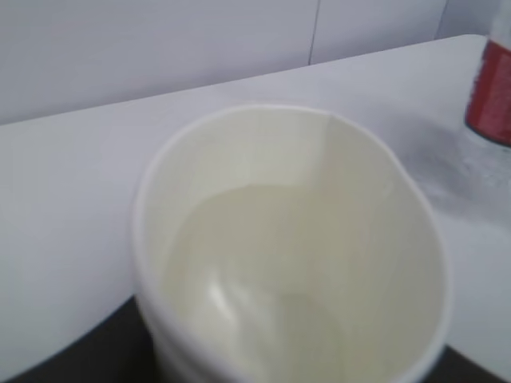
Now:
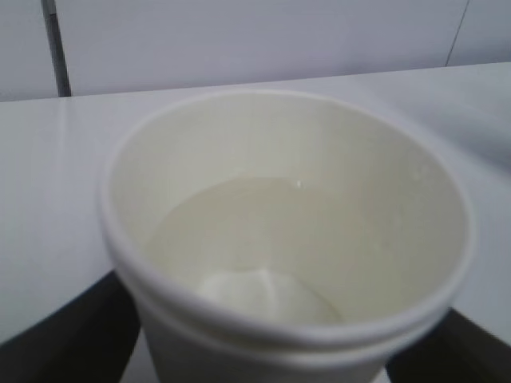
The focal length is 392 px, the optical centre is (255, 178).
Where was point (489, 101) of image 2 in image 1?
[343, 100]
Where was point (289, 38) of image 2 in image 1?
[148, 55]
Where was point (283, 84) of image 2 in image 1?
[149, 102]
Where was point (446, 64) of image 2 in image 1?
[310, 63]
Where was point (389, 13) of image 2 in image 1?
[247, 22]
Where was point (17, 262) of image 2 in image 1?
out of view
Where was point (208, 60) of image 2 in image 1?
[61, 85]
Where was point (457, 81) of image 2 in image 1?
[318, 82]
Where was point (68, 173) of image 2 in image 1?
out of view
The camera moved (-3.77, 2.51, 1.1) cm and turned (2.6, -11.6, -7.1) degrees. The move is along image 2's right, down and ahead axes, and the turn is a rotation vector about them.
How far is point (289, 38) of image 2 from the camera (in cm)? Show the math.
Match in image 1: (148, 55)
Lens distortion: small
With the camera's turn undone = (148, 55) rotated by (-2.6, 11.6, 7.1) degrees = (245, 71)
Disparity in x = 245 - 289 = -44 px
Pixels from centre = 245 - 255 = -10 px
Depth = (focal length · move right - pixels from centre · move ahead) / disparity = (392 · (-3.77) - (-10) · 1.1) / (-44) = (-1477.84 - (-11)) / (-44) = -1466.84 / (-44) = 33.3 cm
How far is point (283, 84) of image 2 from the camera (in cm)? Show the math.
Match in image 1: (149, 102)
Lens distortion: small
With the camera's turn undone = (149, 102) rotated by (-2.6, 11.6, 7.1) degrees = (240, 115)
Disparity in x = 240 - 283 = -43 px
Pixels from centre = 240 - 255 = -15 px
Depth = (focal length · move right - pixels from centre · move ahead) / disparity = (392 · (-3.77) - (-15) · 1.1) / (-43) = (-1477.84 - (-16.5)) / (-43) = -1461.34 / (-43) = 34.0 cm
